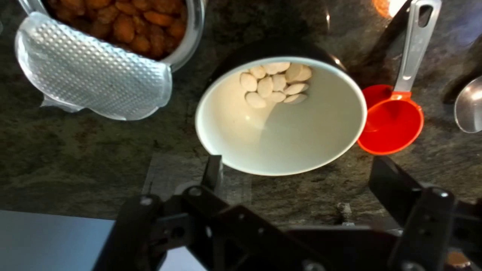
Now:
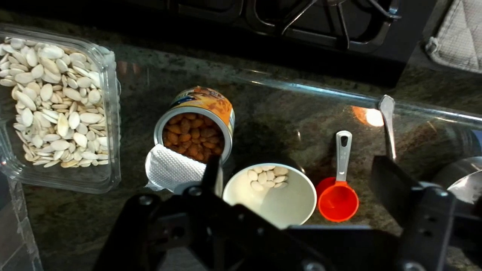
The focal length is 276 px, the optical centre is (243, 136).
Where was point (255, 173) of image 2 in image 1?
[253, 78]
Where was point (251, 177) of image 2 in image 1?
[246, 86]
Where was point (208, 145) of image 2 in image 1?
[156, 19]
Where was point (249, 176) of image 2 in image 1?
[242, 84]
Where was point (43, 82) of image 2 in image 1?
out of view
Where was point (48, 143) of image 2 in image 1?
out of view
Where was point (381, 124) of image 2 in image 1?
out of view
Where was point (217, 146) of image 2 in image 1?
[174, 22]
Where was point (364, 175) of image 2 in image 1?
[432, 82]
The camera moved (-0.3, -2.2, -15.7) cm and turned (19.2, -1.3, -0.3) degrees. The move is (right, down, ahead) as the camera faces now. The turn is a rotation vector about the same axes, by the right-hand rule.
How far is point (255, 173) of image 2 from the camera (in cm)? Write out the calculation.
Same point in image 1: (253, 78)
Lens distortion: small
Corrected for the turn = (253, 78) rotated by (-19.2, 1.3, 0.3) degrees = (259, 172)
Parallax in x = 259 - 255 = 4 px, too small to triangulate
Depth by eye ≈ 37.7 cm
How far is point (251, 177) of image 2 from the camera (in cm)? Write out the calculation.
Same point in image 1: (246, 86)
Lens distortion: small
Corrected for the turn = (246, 86) rotated by (-19.2, 1.3, 0.3) degrees = (252, 179)
Parallax in y = 179 - 177 = 2 px, too small to triangulate
Depth by eye ≈ 37.7 cm
